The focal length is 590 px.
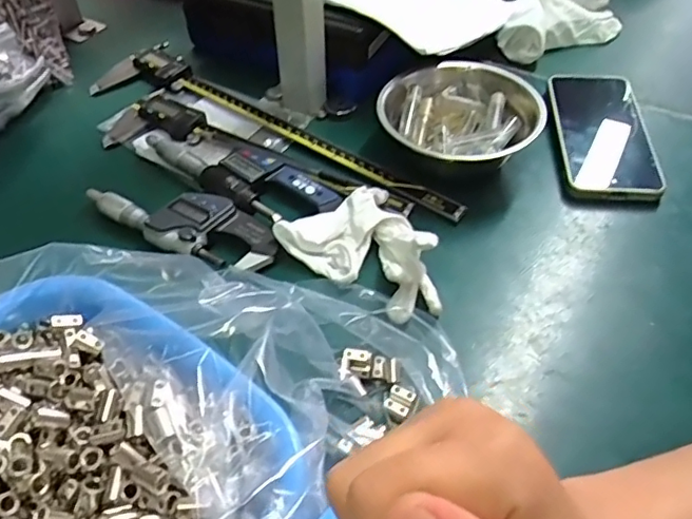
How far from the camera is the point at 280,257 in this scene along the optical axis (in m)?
0.420

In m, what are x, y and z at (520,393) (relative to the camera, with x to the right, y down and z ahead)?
(0.104, 0.080, 0.350)

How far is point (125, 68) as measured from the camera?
597mm

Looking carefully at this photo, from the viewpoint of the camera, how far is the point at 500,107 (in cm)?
48.3

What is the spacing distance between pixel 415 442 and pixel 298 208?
305 mm

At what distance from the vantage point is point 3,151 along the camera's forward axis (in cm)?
52.8

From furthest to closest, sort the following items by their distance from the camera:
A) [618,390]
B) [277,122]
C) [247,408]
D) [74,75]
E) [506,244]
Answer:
[74,75] > [277,122] > [506,244] > [618,390] > [247,408]

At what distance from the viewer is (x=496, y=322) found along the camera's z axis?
15.04 inches

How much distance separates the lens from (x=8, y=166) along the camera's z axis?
1.707ft

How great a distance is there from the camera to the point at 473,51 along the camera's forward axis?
2.082ft

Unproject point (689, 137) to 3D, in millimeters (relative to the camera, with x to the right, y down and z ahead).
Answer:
(306, -109, 524)

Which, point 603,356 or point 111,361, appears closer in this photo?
point 111,361

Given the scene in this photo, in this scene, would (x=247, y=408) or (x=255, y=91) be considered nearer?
(x=247, y=408)

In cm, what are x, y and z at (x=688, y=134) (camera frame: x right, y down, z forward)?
(31.1, -11.3, 53.3)

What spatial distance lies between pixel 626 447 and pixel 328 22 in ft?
1.280

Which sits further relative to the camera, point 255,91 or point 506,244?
point 255,91

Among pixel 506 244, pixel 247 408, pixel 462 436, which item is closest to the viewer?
pixel 462 436

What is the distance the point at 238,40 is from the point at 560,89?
0.319 metres

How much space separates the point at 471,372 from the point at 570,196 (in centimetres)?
19.2

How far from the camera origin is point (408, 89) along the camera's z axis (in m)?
0.496

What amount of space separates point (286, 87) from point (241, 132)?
2.26 inches

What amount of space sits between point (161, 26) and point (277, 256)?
392 mm

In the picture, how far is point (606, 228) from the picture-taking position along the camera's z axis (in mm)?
443
